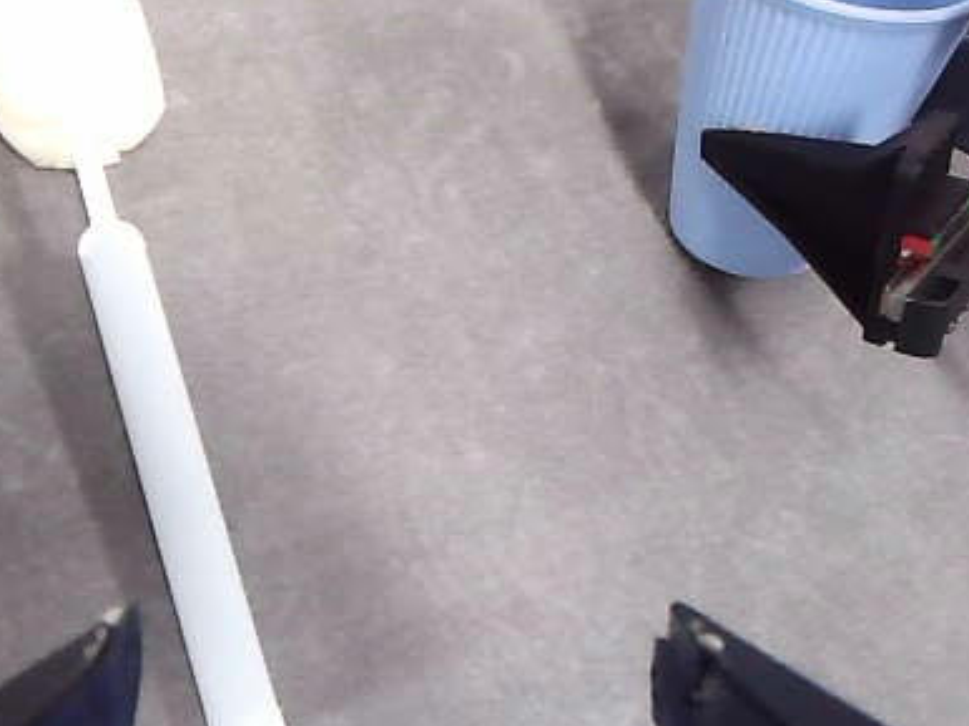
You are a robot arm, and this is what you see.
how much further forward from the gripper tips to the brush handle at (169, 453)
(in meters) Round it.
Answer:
around 0.17m
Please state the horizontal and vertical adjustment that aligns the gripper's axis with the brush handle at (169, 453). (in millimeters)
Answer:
63mm left; 46mm down
